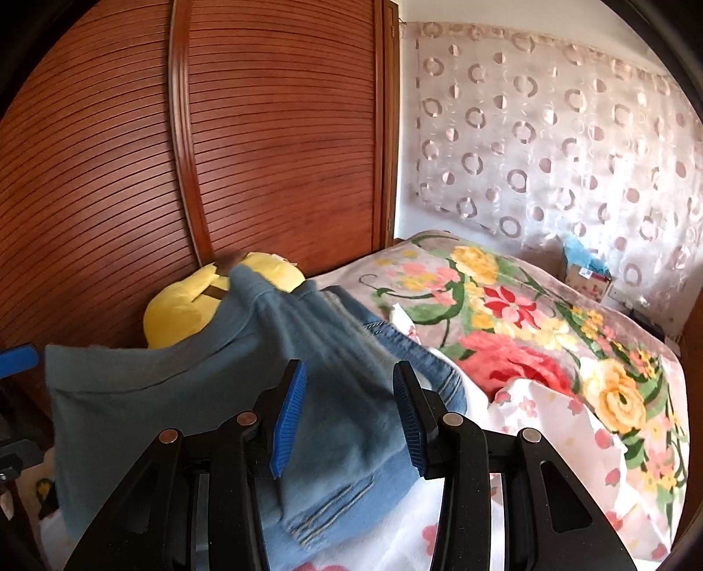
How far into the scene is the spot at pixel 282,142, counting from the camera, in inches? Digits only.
25.1
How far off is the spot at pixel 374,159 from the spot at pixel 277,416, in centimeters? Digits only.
102.1
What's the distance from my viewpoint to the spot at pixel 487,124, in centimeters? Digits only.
120.7
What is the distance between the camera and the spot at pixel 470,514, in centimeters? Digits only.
3.9
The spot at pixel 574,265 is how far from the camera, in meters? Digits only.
1.097
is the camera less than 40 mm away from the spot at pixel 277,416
no
